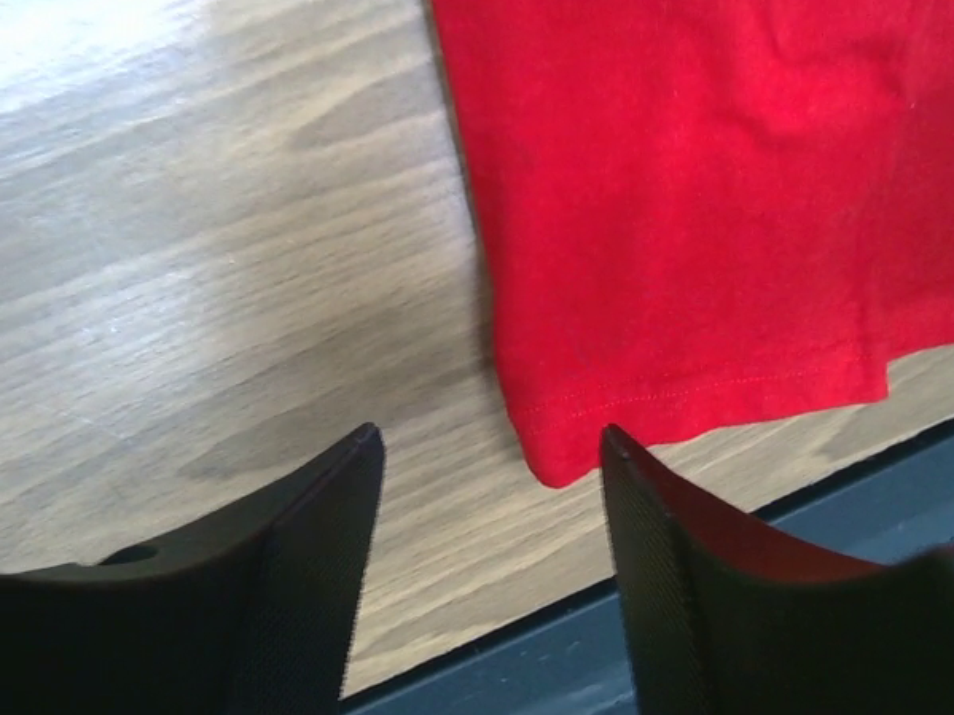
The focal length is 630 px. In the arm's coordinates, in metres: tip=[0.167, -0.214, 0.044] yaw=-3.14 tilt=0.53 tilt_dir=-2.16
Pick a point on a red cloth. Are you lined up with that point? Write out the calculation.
Red cloth: at (744, 175)
Where the gripper would land: (455, 378)
Offset right in the image: about 0.083 m
Offset up in the image: about 0.053 m
Image right, in the arm's axes = (cos(yaw), sin(yaw)) = (cos(-3.14), sin(-3.14)) = (-1.000, -0.002)
Image up, in the arm's axes = (-sin(yaw), cos(yaw)) = (0.002, -1.000)
Move = offset right * image right + offset up * image up = 0.083 * (-1.000, -0.002) + 0.053 * (0.002, -1.000) = (-0.083, -0.053) m
New position = tip + move = (0.167, -0.214) + (-0.083, -0.053) = (0.084, -0.267) m
Distance to move = sqrt((-0.083)^2 + (-0.053)^2) = 0.098 m
Lined up (within 0.02 m)? 0.098 >= 0.02, so no
